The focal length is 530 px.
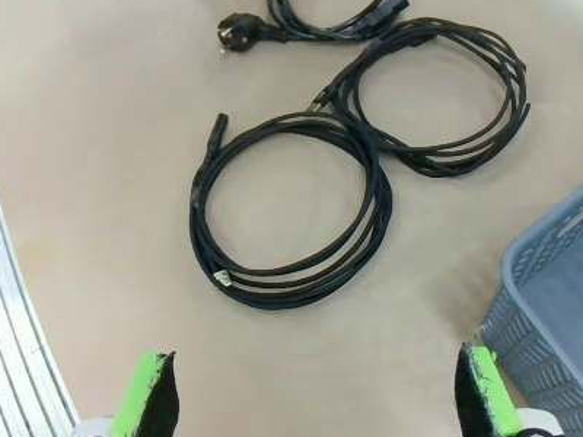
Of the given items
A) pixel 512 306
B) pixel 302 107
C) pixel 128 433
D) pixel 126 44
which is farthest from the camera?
pixel 126 44

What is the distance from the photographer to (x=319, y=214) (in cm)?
43.0

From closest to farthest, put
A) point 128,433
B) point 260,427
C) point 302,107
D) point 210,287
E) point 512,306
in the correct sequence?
point 128,433
point 512,306
point 260,427
point 210,287
point 302,107

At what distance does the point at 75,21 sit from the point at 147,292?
0.374 meters

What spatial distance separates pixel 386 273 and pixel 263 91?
213mm

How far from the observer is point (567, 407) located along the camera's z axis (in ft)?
0.874

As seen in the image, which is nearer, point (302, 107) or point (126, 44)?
point (302, 107)

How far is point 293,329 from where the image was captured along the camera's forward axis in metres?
0.393

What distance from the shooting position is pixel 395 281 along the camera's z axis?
1.303 ft

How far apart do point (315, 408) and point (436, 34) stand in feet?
1.155

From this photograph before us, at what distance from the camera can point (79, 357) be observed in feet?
1.333

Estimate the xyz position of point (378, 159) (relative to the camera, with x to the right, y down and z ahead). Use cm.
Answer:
(7.3, -5.0, 44.3)

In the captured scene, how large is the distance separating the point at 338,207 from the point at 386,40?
17.5 cm

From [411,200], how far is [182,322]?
20.9cm

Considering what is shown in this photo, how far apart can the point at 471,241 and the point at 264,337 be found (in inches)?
7.03

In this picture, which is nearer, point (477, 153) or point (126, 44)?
point (477, 153)

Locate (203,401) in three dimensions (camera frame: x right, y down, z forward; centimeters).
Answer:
(-6.7, 13.7, 37.9)

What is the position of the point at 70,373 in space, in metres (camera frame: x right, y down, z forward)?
(-0.185, 0.129, 0.402)

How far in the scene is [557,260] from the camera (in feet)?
1.244

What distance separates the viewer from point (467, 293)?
385 mm

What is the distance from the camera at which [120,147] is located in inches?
19.25

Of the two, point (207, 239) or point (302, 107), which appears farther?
point (302, 107)

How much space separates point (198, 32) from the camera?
1.768 ft
